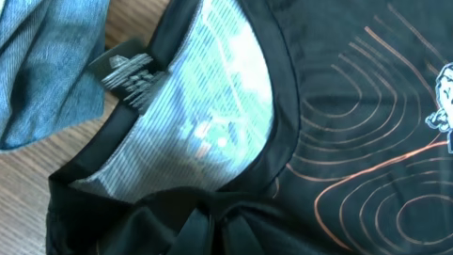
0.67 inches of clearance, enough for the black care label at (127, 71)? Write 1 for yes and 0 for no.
0
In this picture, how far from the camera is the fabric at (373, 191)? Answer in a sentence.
The fabric at (373, 191) has a depth from the camera of 8.2 inches.
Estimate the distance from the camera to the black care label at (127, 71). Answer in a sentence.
Looking through the camera, the black care label at (127, 71) is about 6.0 inches away.
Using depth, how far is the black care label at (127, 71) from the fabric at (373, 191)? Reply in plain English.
Straight-line distance, the black care label at (127, 71) to the fabric at (373, 191): 7.0 inches.
